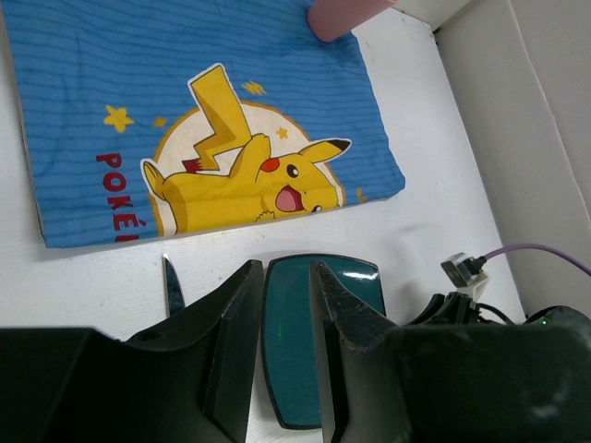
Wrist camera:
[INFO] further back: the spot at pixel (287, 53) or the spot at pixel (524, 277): The spot at pixel (524, 277).
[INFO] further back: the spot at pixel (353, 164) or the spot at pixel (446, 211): The spot at pixel (446, 211).
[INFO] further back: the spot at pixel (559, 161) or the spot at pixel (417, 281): The spot at pixel (559, 161).
